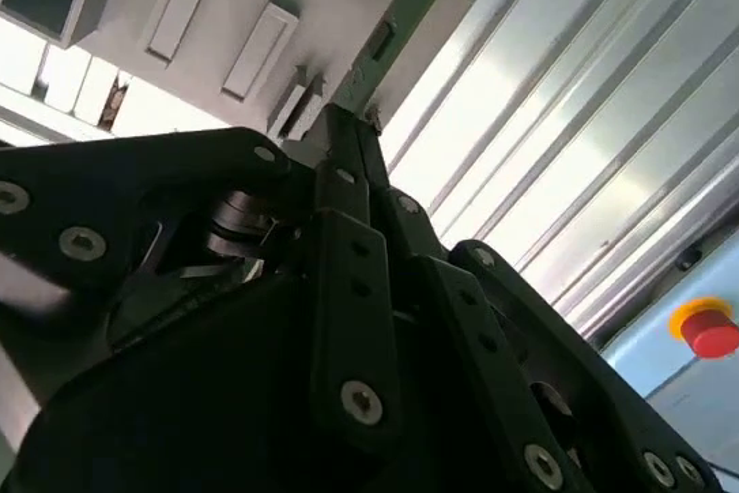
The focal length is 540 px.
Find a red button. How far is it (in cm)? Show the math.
Pixel: (711, 334)
Edge pixels: (692, 347), (730, 321)
Apparent size = sqrt((730 - 692)^2 + (347 - 321)^2) = 46 px
Real size ≈ 2.6 cm
Distance from the camera = focal length * real size / apparent size = 540 * 2.6 / 46 = 30.5 cm
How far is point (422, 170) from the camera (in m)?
0.327
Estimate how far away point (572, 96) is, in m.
0.301
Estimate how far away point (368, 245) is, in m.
0.098
